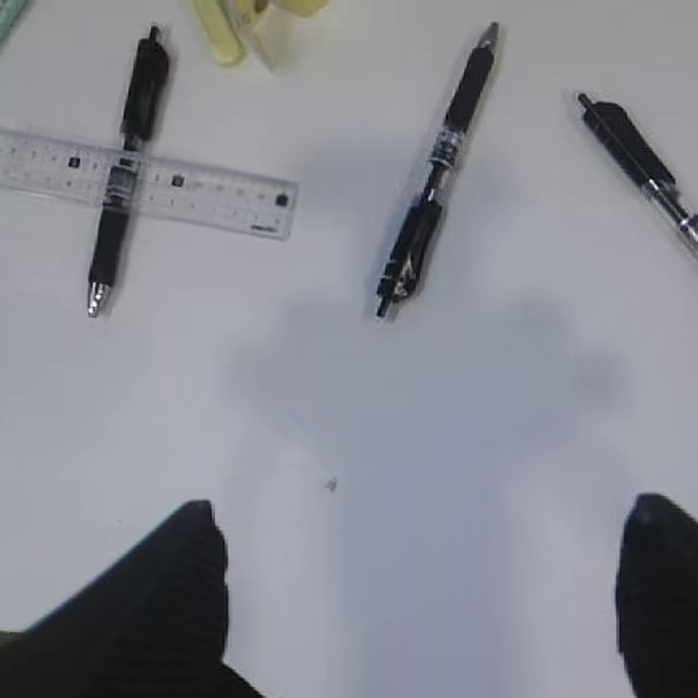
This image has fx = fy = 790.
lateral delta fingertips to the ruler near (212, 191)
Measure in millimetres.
91 mm left
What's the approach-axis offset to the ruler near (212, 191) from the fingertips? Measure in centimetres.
27.6 cm
